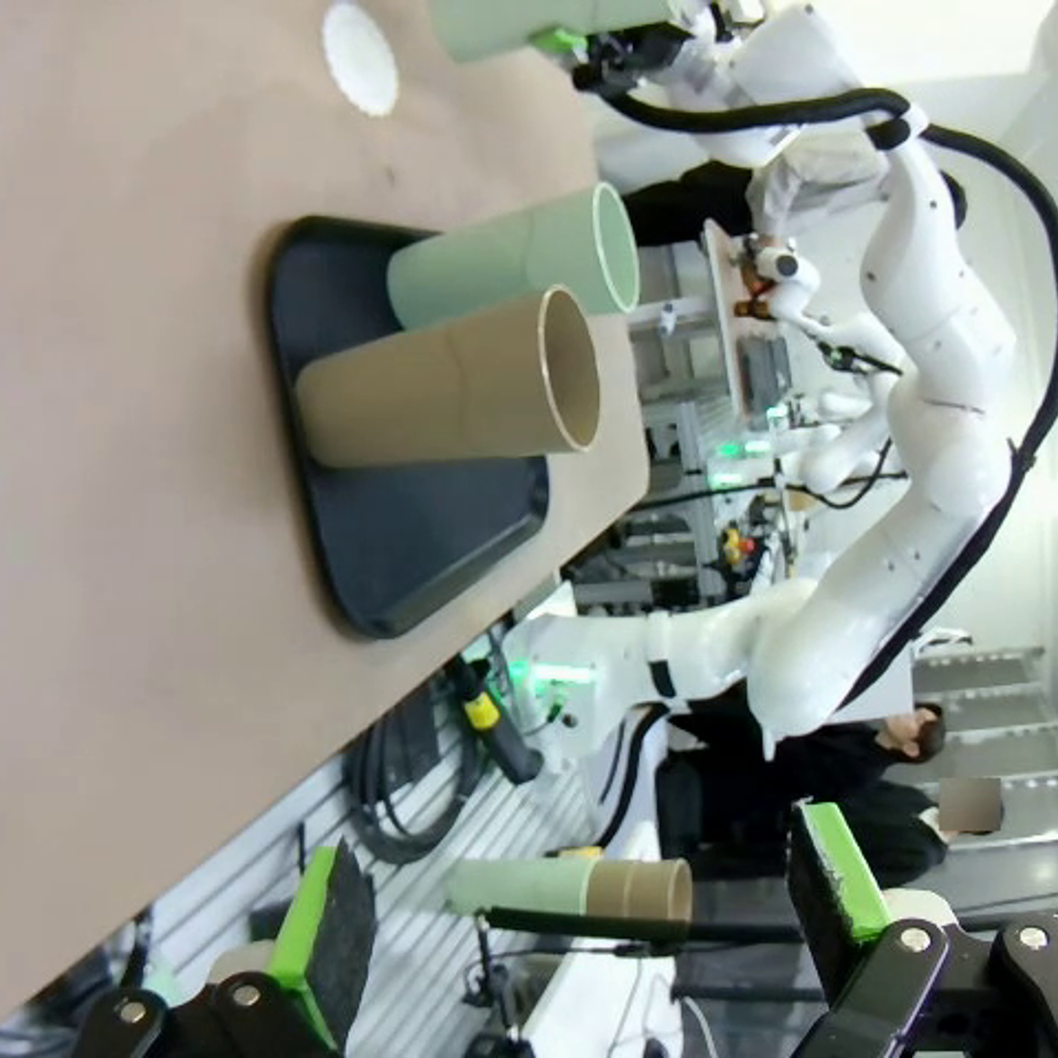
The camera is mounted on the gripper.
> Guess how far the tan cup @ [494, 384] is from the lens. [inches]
14.8
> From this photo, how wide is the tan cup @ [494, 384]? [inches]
2.7
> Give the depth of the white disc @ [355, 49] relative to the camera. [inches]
19.9
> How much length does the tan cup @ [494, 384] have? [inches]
6.5
